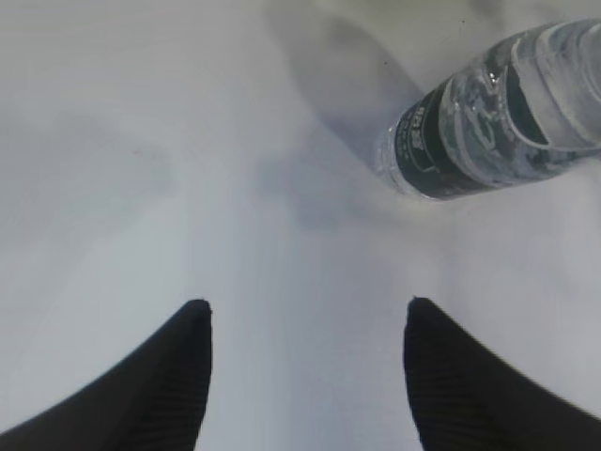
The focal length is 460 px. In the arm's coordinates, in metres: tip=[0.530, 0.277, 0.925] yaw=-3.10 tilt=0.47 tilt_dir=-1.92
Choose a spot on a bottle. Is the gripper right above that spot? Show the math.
Bottle: at (514, 119)
Going straight down, the gripper lands at: (256, 281)
Gap right in the image ≈ 0.082 m
Gap up in the image ≈ 0.069 m
Image right, in the arm's axes = (cos(yaw), sin(yaw)) = (cos(-3.10), sin(-3.10)) = (-0.999, -0.042)
Image up, in the arm's axes = (-sin(yaw), cos(yaw)) = (0.042, -0.999)
Move = gap right · image right + gap up · image up = 0.082 · (-0.999, -0.042) + 0.069 · (0.042, -0.999) = (-0.079, -0.072) m
Goal = tip + move = (0.530, 0.277) + (-0.079, -0.072) = (0.451, 0.205) m
Length of the move = √((-0.079)² + (-0.072)²) = 0.107 m
Lined up (within 0.02 m)? 0.107 ≥ 0.02, so no
